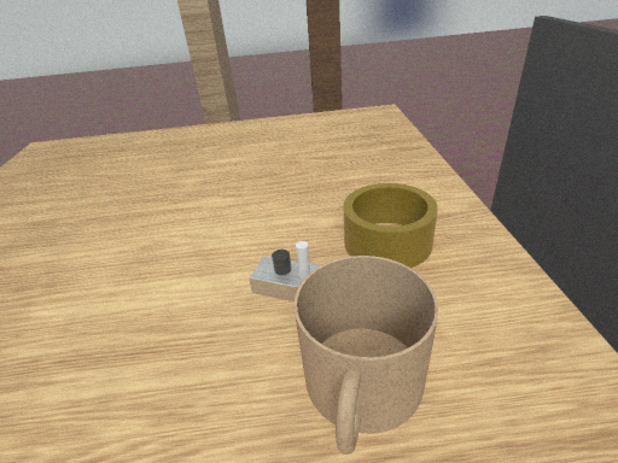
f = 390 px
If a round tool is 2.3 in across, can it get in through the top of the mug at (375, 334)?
yes

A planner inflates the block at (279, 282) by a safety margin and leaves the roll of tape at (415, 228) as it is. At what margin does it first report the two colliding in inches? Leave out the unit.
1.7

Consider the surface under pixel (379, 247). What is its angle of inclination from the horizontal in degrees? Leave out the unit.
90

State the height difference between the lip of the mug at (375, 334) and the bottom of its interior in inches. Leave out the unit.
3.0

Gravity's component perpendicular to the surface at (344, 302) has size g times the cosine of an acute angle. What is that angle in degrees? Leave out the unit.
89

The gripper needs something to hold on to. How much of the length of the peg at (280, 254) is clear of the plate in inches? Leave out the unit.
0.7

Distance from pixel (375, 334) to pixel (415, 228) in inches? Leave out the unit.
4.2

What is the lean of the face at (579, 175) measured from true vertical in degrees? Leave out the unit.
0

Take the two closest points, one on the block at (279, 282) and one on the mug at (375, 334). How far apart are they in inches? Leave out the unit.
1.5

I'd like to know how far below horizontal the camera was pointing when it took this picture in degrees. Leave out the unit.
35

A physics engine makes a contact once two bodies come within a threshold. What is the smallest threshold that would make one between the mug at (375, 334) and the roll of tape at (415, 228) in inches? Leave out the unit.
3.1

